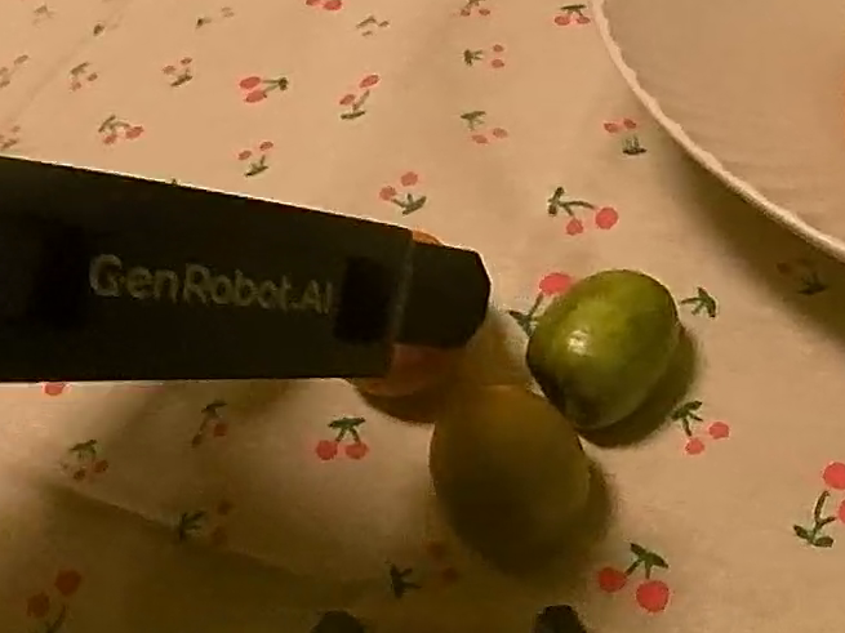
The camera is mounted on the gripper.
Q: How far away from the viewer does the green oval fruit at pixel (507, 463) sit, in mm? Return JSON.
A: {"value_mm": 168}
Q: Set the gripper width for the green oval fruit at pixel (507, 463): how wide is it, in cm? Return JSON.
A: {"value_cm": 3}
